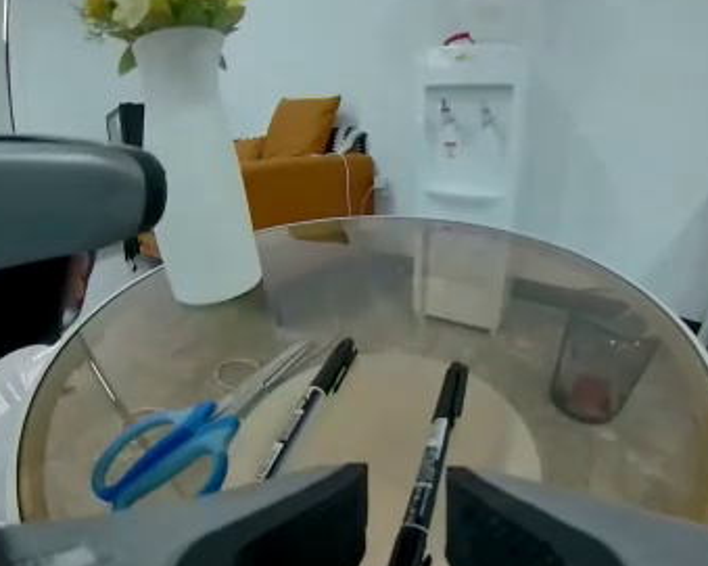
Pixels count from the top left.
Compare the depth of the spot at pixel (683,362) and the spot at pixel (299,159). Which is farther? spot at pixel (299,159)
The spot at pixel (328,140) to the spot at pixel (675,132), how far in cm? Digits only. 132.1
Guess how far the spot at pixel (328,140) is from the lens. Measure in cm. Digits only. 137.0
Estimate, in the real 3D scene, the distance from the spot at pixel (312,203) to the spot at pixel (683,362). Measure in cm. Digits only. 111.0
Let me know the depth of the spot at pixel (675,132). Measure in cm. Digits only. 62.9
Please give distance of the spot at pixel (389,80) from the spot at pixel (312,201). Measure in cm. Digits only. 60.1
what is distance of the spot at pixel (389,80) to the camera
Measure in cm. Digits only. 117.2
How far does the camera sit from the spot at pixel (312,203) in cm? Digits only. 113.7
